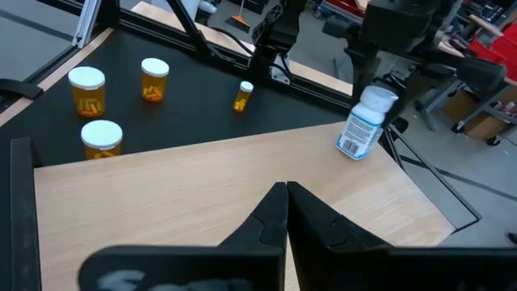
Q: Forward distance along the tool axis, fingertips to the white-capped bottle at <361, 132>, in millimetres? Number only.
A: 201
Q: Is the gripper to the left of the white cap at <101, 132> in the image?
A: nope
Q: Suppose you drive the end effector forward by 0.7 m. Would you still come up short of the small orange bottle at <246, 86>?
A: nope
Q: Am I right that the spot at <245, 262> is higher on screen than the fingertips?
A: nope
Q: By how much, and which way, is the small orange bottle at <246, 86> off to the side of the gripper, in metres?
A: left by 0.036
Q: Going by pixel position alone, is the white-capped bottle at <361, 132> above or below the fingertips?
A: above
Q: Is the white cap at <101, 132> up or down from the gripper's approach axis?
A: down
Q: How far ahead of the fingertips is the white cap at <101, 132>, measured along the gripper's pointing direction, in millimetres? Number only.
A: 221
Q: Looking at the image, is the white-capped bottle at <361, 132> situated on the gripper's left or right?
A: right
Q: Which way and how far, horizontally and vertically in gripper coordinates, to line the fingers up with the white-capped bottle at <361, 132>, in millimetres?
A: right by 111, down by 37
